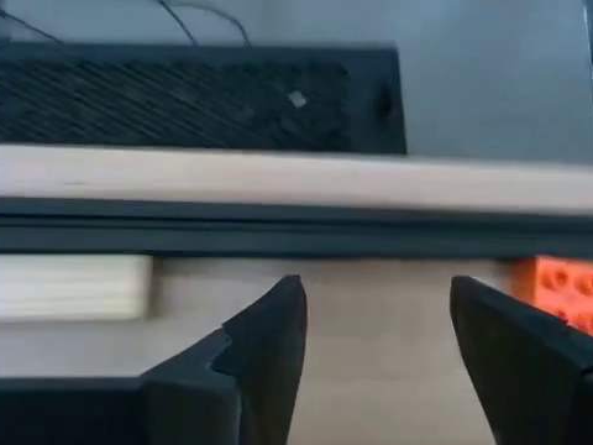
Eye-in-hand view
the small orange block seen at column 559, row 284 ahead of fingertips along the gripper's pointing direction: 2 in
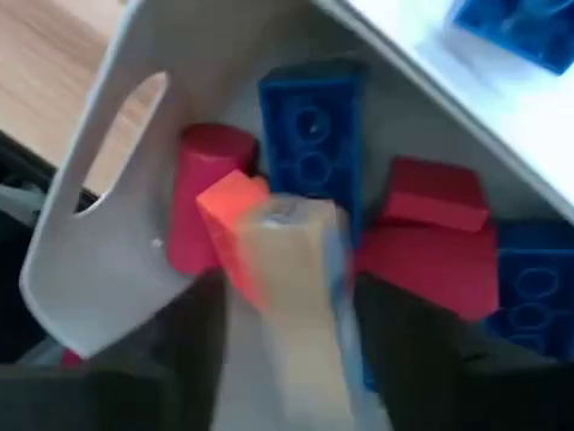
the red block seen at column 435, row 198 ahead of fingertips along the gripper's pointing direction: 1 in
